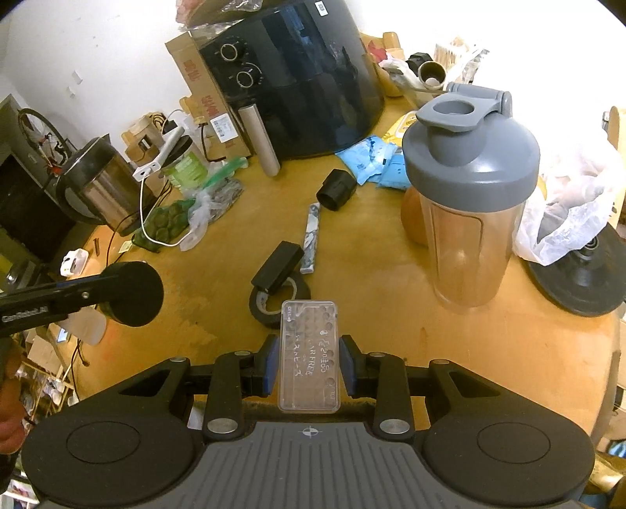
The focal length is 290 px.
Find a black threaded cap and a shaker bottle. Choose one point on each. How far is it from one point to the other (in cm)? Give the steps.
Black threaded cap: at (336, 190), depth ≈ 38.5 cm
Shaker bottle: at (469, 219), depth ≈ 15.7 cm
Offset across the image ≈ 9.9 cm
Depth offset = 38.5 - 15.7 = 22.8 cm
Distance = √(offset across the image² + depth offset²) = √(9.9² + 22.8²) = 24.9 cm
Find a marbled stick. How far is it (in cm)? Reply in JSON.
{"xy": [312, 237], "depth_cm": 38.4}
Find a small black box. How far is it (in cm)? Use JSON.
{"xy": [277, 266], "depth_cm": 34.2}
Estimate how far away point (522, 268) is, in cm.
25.6
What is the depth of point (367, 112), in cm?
46.2
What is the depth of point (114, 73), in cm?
94.2
